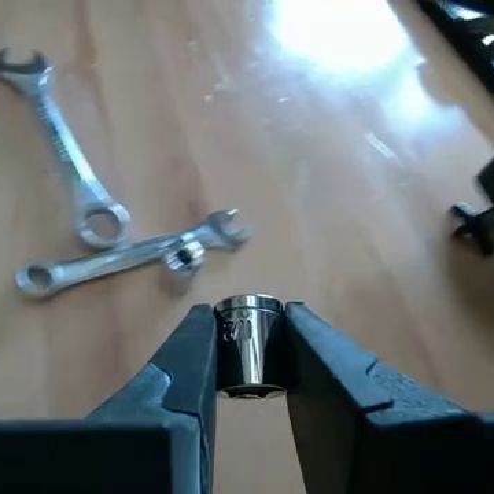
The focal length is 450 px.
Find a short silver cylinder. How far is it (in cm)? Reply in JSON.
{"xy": [247, 313], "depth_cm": 10.2}
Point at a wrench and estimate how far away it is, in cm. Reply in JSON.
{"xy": [28, 76], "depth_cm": 24.6}
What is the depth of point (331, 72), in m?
0.35
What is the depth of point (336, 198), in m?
0.27
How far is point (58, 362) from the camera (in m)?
0.17
